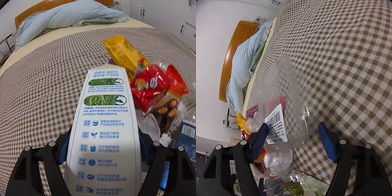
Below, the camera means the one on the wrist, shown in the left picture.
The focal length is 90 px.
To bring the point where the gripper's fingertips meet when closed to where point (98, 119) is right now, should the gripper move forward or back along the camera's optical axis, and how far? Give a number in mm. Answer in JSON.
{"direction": "back", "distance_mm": 28}

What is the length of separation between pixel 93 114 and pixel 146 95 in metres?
0.119

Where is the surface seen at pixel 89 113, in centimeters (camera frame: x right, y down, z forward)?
(-1.0, 1.7, 10.8)

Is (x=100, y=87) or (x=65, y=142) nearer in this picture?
(x=65, y=142)

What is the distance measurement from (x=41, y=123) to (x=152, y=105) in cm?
26.1

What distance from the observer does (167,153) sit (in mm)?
57

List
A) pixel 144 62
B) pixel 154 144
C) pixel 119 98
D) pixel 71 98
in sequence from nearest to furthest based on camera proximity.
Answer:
pixel 154 144, pixel 119 98, pixel 144 62, pixel 71 98

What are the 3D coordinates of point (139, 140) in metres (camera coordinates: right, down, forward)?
(0.042, 0.044, 0.082)

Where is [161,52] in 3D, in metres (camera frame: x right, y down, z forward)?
(0.323, -0.244, 0.354)

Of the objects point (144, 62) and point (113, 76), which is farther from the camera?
point (144, 62)

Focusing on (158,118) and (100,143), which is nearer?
(100,143)

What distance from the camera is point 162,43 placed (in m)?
0.418

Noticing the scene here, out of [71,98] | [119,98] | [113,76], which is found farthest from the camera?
[71,98]

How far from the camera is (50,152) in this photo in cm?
6.6

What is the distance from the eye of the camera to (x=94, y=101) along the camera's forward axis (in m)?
0.117

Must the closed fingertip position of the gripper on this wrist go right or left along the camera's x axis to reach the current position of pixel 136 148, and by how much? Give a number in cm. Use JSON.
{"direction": "right", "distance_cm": 2.5}

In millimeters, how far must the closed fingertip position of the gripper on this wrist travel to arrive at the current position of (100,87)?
56

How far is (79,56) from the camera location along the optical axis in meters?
0.349

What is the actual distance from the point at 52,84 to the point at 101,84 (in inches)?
8.25

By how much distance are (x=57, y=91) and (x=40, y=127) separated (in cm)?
11.5

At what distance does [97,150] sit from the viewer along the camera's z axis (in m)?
0.077

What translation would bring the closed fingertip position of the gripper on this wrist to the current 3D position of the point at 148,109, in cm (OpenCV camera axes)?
(8.7, -1.9, 3.2)

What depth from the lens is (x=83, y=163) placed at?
0.228 feet

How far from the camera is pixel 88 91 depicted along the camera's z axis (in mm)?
130

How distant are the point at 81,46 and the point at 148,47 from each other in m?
0.348

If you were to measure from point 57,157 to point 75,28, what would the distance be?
977 millimetres

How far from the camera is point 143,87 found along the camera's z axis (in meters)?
0.172
